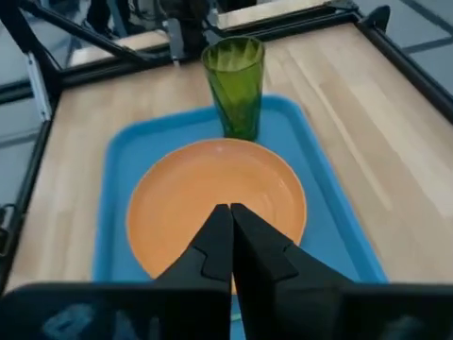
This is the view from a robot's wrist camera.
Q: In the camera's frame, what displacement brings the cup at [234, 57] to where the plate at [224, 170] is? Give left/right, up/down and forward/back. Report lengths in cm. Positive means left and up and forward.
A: (1.3, -17.3, 2.8)
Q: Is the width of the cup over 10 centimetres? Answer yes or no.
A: No.
